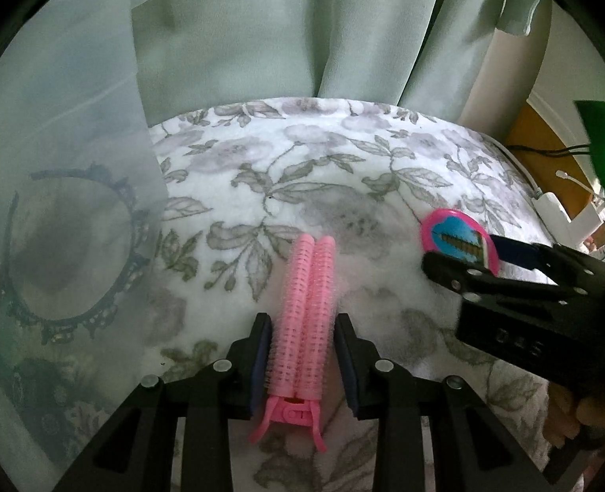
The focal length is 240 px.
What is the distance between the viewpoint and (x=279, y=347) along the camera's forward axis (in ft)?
0.322

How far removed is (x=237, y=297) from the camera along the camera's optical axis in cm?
12.0

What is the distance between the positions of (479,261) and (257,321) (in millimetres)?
148

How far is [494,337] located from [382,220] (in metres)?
0.103

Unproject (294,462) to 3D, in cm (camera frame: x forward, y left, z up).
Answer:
(7.5, 0.3, -9.4)

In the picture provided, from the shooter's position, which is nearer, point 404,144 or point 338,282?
point 338,282

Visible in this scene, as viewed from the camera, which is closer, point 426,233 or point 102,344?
point 102,344

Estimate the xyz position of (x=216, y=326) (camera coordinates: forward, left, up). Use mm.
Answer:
(111, 43, -40)

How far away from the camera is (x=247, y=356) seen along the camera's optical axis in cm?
8.3

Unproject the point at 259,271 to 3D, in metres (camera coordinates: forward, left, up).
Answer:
(0.129, 0.023, -0.014)

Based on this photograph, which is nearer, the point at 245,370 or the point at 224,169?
the point at 245,370

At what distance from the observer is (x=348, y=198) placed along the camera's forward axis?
6.44 inches

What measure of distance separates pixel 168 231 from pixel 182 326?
0.213ft

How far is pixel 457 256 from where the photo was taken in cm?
13.8

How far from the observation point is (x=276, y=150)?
0.637ft

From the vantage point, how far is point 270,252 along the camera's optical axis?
0.136m

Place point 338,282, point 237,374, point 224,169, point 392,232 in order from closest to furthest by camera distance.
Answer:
point 237,374 < point 338,282 < point 392,232 < point 224,169

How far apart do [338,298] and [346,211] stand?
6.1 cm

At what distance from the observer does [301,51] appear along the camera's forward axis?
0.192 meters

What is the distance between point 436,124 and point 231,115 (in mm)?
255

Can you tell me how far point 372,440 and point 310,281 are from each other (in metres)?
0.085

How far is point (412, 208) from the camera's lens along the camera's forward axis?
163 millimetres

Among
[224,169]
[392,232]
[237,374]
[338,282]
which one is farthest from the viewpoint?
[224,169]
